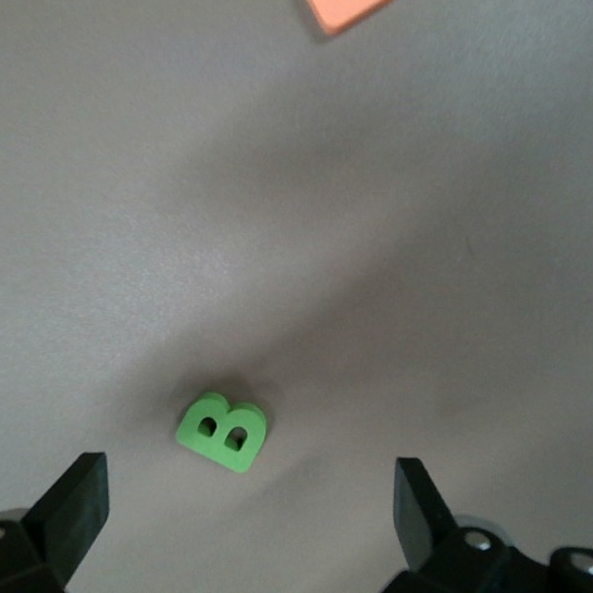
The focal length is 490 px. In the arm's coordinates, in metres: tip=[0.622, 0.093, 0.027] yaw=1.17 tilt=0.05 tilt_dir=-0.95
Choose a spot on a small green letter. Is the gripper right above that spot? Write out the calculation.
Small green letter: pixel (223, 432)
Spot straight below the gripper: (257, 448)
Offset right in the image ≈ -0.013 m
Offset up in the image ≈ 0.008 m
Image right, in the arm's axes = (cos(yaw), sin(yaw)) = (cos(1.17), sin(1.17)) = (0.390, 0.921)
Image up, in the arm's axes = (-sin(yaw), cos(yaw)) = (-0.921, 0.390)
Move = offset right · image right + offset up · image up = -0.013 · (0.390, 0.921) + 0.008 · (-0.921, 0.390) = (-0.012, -0.009) m
Goal = tip + move = (0.622, 0.093) + (-0.012, -0.009) = (0.610, 0.084) m
Distance to move = √((-0.012)² + (-0.009)²) = 0.015 m
Lined up (within 0.02 m)? 0.015 < 0.02, so yes
